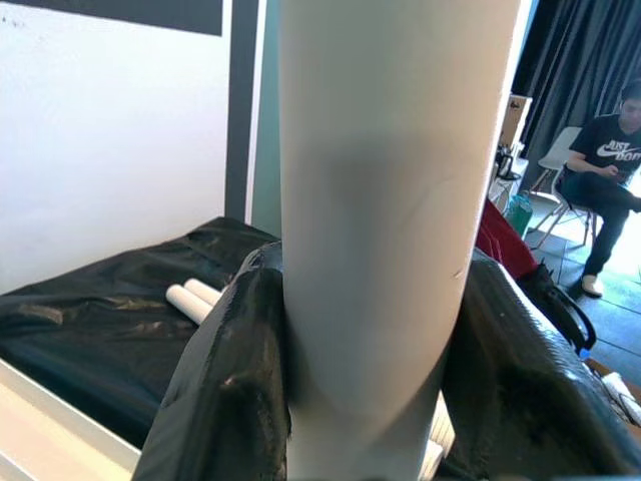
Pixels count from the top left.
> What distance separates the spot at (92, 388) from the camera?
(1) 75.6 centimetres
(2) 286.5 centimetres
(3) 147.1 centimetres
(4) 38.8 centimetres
(4)
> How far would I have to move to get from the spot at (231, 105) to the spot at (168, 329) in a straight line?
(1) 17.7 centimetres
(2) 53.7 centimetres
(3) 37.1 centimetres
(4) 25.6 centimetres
(2)
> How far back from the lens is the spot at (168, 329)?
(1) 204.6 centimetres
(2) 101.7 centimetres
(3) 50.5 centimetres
(3)
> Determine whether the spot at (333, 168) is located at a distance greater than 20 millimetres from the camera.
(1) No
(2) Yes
(2)
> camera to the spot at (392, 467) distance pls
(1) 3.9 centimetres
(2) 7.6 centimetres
(2)
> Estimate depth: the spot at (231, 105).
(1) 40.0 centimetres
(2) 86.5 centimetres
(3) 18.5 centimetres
(2)
